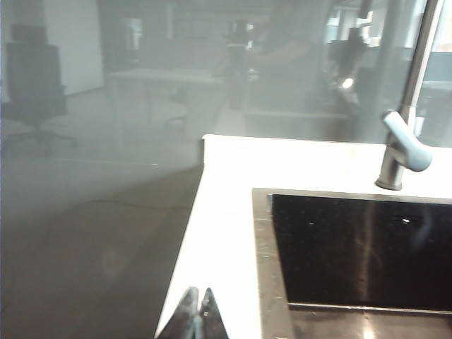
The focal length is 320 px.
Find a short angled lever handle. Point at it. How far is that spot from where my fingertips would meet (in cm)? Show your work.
Where the fingertips would meet: at (200, 298), depth: about 9.5 cm
Short angled lever handle: at (408, 151), depth: about 47.9 cm
Forward = object depth - fingertip depth = 47.9 - 9.5 = 38.4 cm
Right of the fingertips: about 27.1 cm
Down from the fingertips: about -6.6 cm
Straight-line distance = sqrt(forward^2 + right^2 + down^2) = sqrt(38.4^2 + 27.1^2 + (-6.6)^2) = 47.5 cm
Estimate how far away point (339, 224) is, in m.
0.51
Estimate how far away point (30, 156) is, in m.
0.65
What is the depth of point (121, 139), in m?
0.63
